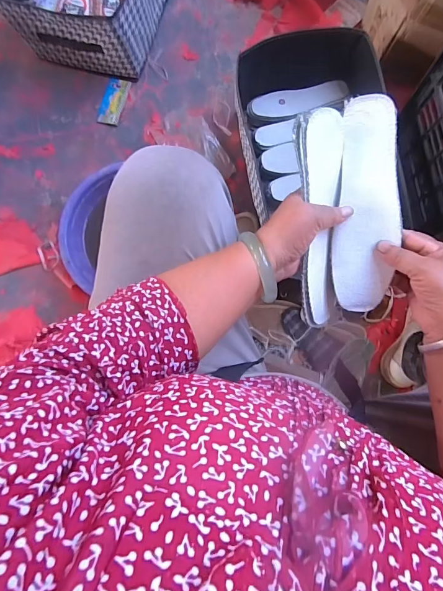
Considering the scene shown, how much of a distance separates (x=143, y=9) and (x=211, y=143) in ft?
1.089

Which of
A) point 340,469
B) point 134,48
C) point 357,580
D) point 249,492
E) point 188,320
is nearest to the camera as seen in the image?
point 357,580

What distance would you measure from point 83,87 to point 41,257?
434 mm

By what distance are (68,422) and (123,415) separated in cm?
3.3

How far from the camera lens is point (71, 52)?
79.8cm

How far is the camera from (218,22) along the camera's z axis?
2.715 ft

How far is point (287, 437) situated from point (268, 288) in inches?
5.63

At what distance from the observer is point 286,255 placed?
1.110 ft

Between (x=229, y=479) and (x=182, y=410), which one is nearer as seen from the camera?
(x=229, y=479)

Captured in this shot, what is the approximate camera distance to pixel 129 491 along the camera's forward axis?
0.648 ft

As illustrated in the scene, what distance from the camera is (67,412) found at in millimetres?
248

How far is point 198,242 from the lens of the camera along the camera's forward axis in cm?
36.1

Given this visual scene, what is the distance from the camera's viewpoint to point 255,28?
816 millimetres

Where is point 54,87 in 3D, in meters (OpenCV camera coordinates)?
(-0.415, -0.528, 0.858)

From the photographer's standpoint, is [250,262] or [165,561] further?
[250,262]

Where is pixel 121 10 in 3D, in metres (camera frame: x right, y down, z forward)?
(-0.203, -0.585, 0.661)

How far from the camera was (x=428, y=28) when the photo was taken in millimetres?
564

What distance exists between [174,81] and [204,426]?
0.866 m

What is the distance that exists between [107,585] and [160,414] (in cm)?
8.9

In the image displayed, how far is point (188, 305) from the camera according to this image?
1.037 feet

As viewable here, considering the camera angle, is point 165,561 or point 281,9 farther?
point 281,9

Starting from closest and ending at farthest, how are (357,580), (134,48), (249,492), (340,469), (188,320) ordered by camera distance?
(357,580)
(249,492)
(340,469)
(188,320)
(134,48)

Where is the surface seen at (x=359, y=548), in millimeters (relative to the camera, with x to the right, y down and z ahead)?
(67, 116, 181)
